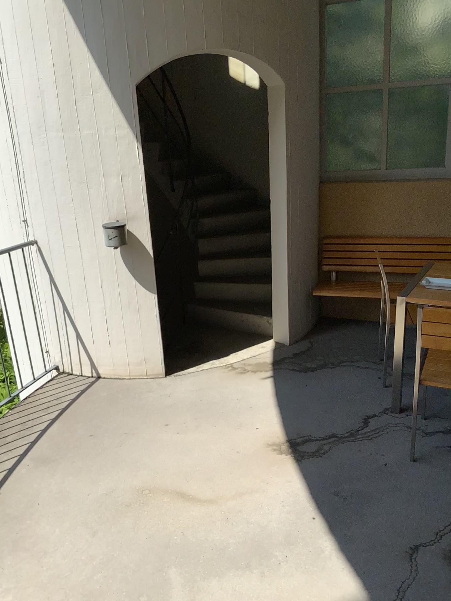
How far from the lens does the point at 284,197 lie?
381cm

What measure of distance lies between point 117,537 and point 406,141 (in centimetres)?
373

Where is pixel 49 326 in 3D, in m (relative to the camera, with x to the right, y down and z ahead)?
(-1.31, 0.24, 3.75)

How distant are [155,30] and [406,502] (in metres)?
2.95

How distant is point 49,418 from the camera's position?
312 cm

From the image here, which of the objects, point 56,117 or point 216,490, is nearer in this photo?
point 216,490

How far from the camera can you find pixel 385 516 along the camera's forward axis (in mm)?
2191

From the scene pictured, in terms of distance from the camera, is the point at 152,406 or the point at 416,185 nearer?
the point at 152,406

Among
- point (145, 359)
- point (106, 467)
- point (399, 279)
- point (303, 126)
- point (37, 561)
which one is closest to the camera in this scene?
point (37, 561)

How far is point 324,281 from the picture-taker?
4.64 metres

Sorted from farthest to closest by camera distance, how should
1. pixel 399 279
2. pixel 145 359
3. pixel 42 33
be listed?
pixel 399 279
pixel 145 359
pixel 42 33

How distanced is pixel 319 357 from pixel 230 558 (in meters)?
2.06

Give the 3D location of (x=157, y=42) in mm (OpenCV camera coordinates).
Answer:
(-413, -1550, 3082)

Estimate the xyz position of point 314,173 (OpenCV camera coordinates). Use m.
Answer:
(0.76, -1.02, 4.23)

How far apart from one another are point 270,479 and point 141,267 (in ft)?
5.47

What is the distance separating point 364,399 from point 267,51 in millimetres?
2411

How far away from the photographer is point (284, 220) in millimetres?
3852

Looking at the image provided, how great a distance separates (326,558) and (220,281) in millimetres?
3157

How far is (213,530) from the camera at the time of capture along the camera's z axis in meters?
2.17

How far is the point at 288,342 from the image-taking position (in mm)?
4105

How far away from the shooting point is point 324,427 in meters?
2.90

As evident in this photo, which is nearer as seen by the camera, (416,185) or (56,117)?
(56,117)

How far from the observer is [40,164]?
132 inches
